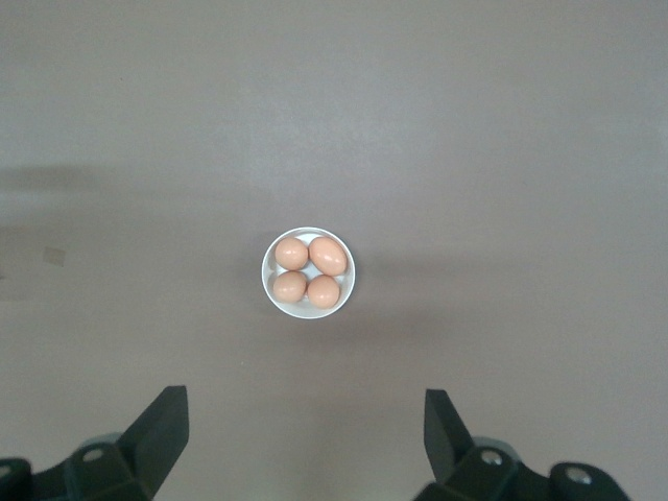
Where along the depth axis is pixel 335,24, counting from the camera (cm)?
Pixel 335,24 lies at roughly 51.3cm from the camera.
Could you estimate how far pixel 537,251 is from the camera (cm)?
The depth of pixel 537,251 is 55.3cm.
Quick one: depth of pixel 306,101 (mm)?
Pixel 306,101 has a depth from the camera of 528mm.
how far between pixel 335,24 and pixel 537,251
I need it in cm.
The direct distance between pixel 335,24 and pixel 537,251 works out to 40.3cm.
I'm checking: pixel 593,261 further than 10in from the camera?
yes
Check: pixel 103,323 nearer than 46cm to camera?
no
